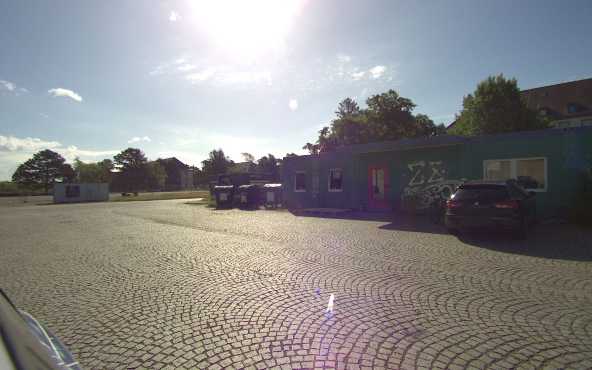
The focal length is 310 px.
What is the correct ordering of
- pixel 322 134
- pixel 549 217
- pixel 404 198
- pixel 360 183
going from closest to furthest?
pixel 549 217, pixel 404 198, pixel 360 183, pixel 322 134

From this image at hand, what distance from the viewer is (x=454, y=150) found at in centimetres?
1211

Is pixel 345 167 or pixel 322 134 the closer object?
pixel 345 167

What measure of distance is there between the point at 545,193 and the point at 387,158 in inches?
225

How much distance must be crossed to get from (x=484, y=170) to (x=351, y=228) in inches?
224

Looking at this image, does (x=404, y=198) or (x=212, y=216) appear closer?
(x=404, y=198)

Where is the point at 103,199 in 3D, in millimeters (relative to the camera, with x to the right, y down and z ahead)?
(-26679, 2143, 43597)

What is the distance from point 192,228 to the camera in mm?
12134

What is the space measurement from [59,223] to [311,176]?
12.3 meters

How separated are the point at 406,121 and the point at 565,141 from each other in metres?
28.3

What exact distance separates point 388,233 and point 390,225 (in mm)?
1593

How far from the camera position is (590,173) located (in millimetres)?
9386

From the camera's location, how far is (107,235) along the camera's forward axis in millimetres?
9975

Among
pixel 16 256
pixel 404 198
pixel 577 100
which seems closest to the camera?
pixel 16 256

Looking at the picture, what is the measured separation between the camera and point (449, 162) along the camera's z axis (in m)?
12.2

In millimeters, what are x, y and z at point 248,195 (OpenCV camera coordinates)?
(-2774, 688, 19621)

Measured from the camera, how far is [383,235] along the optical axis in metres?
8.67

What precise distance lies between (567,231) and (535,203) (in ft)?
8.10

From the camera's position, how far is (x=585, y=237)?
7.37 meters

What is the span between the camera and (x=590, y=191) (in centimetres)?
930

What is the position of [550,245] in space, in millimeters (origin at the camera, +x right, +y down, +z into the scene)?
(5635, 1311, 6698)

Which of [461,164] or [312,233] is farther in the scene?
[461,164]

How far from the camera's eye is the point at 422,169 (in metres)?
12.9
